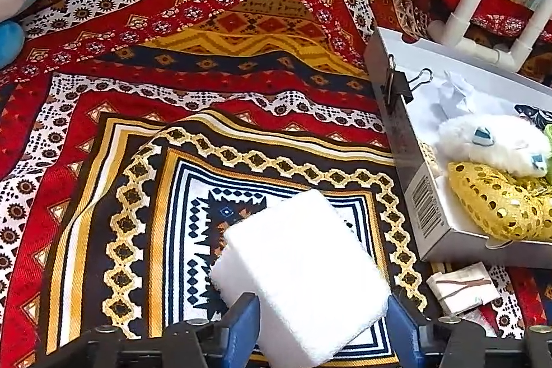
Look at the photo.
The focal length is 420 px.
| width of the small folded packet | 0.024 m |
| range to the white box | 0.238 m |
